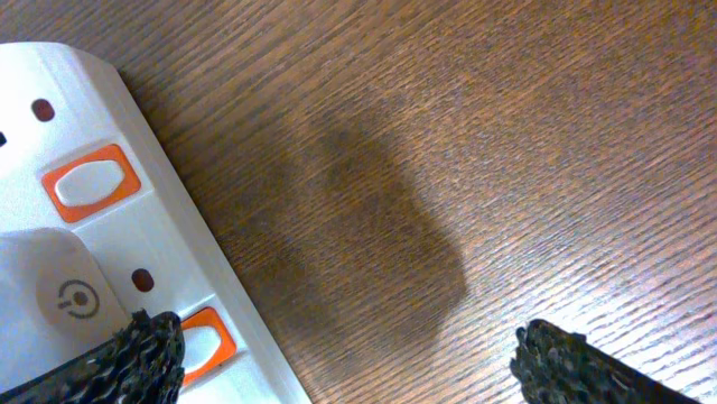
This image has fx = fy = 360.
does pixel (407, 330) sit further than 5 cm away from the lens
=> yes
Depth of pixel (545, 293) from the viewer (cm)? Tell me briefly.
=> Around 11.8 cm.
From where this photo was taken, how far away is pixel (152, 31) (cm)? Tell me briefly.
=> 12.3 cm from the camera.
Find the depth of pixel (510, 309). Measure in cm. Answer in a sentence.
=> Its depth is about 11.9 cm.
